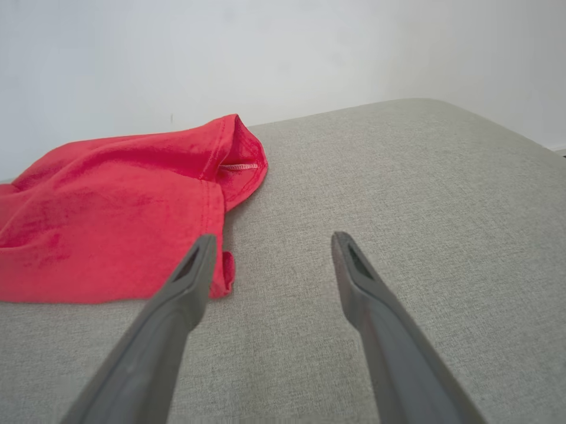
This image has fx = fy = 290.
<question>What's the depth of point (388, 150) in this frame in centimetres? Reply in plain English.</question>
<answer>Measured from the camera, point (388, 150) is 32.4 cm away.</answer>
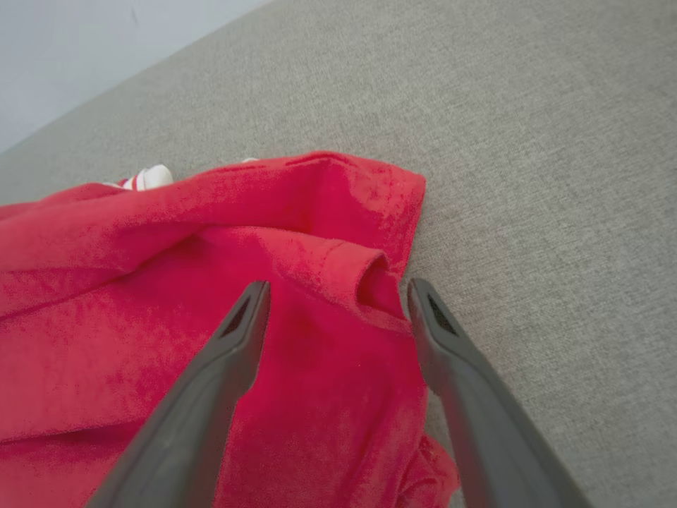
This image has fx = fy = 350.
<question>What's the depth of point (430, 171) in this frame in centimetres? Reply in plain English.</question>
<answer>Measured from the camera, point (430, 171) is 15.9 cm away.</answer>
